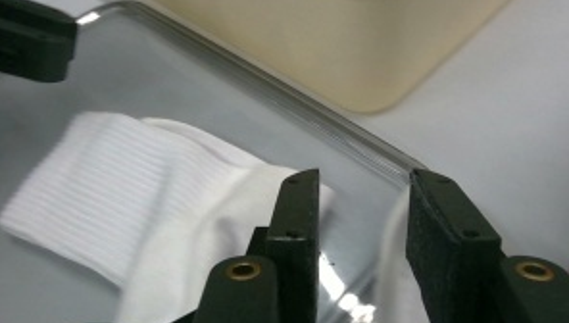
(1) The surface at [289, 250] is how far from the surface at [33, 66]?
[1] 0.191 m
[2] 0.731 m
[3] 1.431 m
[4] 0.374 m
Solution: [1]
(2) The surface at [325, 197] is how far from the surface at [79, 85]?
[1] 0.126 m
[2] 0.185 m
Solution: [2]
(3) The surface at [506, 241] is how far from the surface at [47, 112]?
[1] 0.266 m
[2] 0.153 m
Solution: [1]
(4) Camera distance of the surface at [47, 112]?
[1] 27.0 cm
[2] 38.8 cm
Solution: [1]
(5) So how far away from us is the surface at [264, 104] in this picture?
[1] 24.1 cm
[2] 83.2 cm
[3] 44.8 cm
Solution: [1]
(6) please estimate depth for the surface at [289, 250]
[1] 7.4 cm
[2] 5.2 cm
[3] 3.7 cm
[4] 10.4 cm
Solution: [1]
